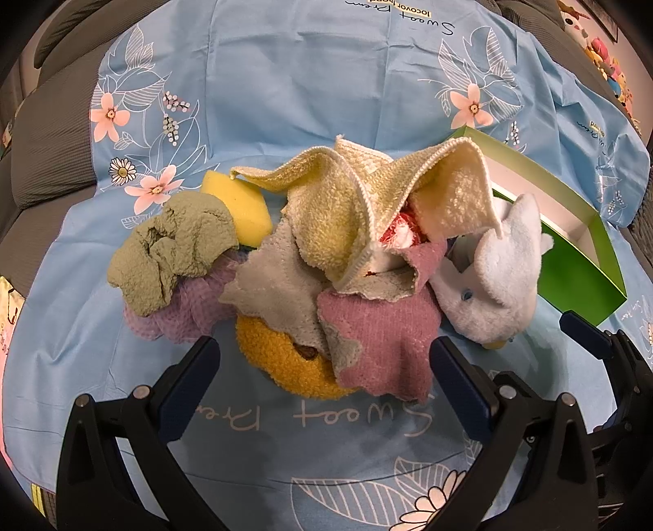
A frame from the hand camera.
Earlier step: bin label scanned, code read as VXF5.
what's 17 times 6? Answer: 17 times 6 is 102.
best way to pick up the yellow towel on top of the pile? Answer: Pinch a raised fold and lift slowly.
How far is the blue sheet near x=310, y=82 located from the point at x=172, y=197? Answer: 10.2 inches
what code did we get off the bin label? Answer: The bin label code was VXF5.
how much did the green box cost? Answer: Can't tell from the photo.
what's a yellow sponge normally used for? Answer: It's normally used for scrubbing and wiping things clean.
